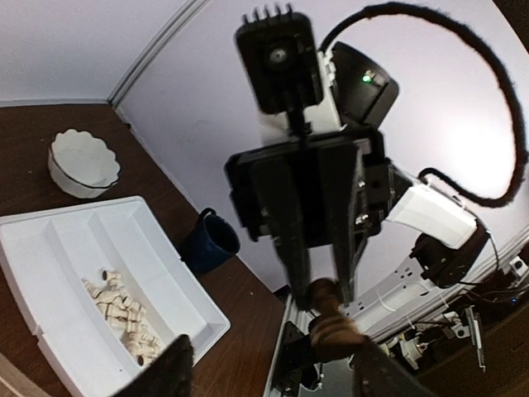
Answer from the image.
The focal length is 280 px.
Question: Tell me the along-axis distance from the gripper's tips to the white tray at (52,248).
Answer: That'd be 17.3cm.

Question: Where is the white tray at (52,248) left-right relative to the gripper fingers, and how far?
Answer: Close to 29.4cm to the left.

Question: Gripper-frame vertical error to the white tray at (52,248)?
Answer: It's 8.2cm down in the gripper's frame.

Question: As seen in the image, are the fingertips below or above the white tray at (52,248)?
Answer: In the image, the fingertips are below the white tray at (52,248).

